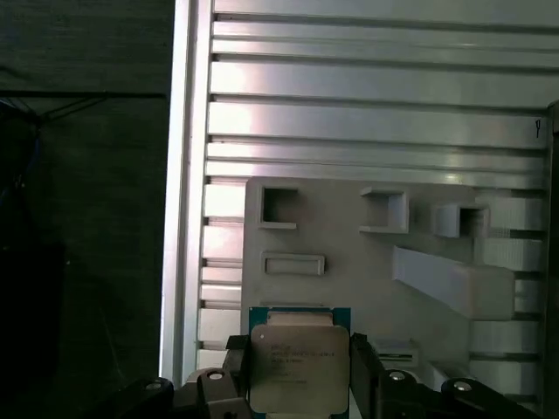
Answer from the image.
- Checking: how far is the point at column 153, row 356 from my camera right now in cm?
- ~116.9 centimeters
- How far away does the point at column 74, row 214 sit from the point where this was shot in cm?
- ~118.4 centimeters
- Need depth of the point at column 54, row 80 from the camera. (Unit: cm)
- ~120.6 centimeters
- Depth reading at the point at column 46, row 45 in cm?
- ~121.0 centimeters
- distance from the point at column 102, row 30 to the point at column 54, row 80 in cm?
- ~24.6 centimeters
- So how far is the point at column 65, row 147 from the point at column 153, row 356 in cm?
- ~77.9 centimeters
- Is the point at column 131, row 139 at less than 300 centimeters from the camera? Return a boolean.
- True
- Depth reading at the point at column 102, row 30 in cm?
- ~120.8 centimeters
